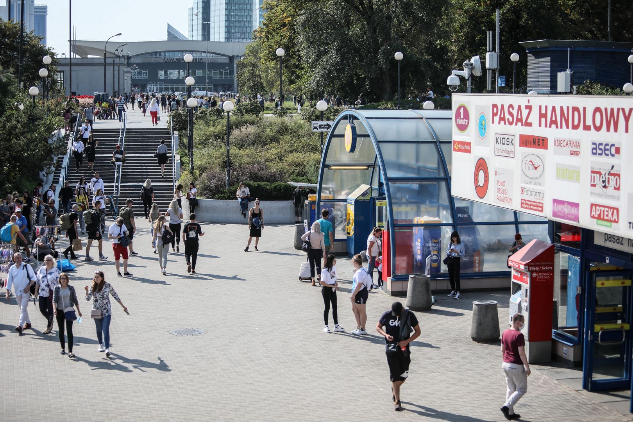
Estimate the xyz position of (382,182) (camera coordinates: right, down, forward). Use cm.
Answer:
(182, -78, 2081)

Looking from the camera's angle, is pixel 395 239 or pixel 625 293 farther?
pixel 395 239

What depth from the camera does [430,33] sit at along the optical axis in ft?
142

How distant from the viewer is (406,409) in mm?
10289

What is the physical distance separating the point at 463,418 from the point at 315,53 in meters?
36.8

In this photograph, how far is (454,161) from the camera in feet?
45.5

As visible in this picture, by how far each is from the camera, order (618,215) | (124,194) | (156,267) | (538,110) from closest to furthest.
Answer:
1. (618,215)
2. (538,110)
3. (156,267)
4. (124,194)

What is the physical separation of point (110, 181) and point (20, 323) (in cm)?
1967

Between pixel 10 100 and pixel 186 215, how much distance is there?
878 cm

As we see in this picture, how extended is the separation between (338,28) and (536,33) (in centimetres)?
1958

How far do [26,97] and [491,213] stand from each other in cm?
2788

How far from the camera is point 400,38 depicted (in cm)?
4444

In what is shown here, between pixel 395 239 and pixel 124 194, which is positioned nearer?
pixel 395 239

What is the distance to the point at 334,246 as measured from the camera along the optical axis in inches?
873

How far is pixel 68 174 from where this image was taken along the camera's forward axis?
33.1 m

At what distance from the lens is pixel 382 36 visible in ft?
144

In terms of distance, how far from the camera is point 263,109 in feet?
151

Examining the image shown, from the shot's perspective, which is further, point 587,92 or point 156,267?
point 587,92

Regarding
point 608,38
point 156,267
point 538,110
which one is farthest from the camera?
point 608,38

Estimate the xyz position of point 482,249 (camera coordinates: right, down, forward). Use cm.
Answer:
(392, 91, 1777)

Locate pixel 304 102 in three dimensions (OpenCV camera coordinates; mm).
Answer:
(-1090, -10218, 71062)

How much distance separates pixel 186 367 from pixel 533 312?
574 cm

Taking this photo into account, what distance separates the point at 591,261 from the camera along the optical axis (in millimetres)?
11414
